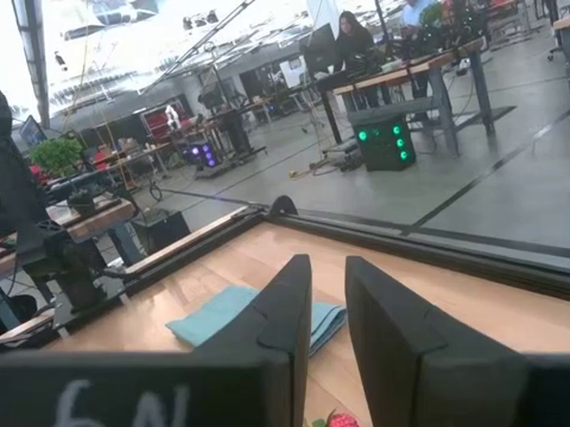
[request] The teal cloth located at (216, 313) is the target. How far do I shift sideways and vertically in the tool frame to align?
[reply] Left 4.5 in; down 9.8 in.
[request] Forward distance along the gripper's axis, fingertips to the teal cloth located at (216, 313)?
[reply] 13.1 in.
